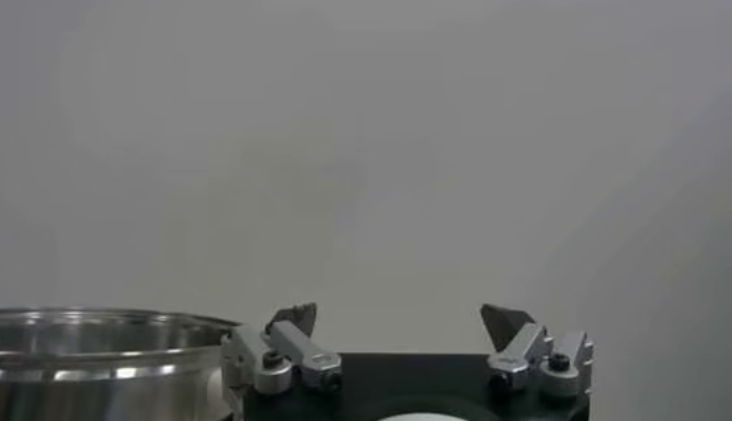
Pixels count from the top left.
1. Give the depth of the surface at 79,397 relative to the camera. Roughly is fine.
30 cm
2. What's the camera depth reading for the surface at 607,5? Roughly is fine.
69 cm
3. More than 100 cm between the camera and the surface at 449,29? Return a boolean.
false
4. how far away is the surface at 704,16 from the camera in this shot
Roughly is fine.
66 cm
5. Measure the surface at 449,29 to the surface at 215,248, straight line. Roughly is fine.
54 cm
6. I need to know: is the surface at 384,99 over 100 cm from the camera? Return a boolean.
false
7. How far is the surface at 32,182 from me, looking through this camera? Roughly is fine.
81 cm
